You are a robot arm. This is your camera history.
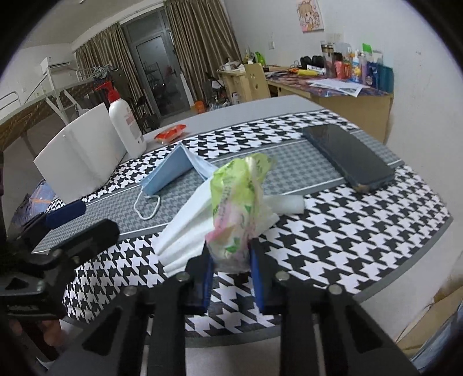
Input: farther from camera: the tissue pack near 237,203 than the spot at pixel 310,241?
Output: no
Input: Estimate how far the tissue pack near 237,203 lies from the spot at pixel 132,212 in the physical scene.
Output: 0.194 m
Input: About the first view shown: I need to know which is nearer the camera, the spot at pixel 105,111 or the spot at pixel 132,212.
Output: the spot at pixel 132,212
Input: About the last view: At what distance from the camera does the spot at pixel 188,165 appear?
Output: 0.257 m
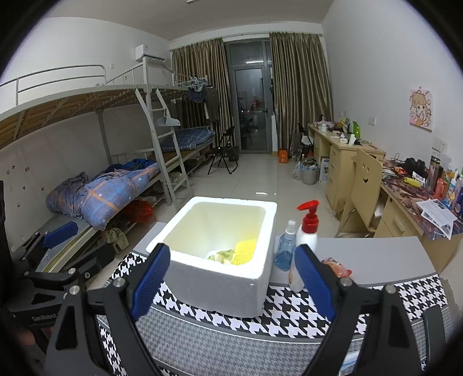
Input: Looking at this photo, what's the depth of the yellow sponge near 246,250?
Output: 0.330 m
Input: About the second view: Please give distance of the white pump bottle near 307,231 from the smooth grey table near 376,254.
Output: 0.300 m
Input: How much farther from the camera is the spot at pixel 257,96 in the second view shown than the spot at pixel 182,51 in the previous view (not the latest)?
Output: 0.789 m
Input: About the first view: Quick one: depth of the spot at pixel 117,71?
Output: 2.241 m
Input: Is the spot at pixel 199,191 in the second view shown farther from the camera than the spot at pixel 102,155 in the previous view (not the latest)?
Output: yes
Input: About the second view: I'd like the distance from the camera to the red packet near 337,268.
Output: 0.318 m
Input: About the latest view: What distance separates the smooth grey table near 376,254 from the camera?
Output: 0.341 m
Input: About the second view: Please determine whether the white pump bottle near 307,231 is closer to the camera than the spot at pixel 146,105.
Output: yes
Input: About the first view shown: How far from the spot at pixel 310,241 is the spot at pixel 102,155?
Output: 0.416 m
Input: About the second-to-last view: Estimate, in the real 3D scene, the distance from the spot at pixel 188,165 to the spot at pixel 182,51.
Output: 3.713 m
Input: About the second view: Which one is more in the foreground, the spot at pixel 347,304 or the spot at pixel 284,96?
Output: the spot at pixel 347,304
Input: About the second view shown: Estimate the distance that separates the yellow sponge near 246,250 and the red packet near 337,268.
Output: 0.212 m
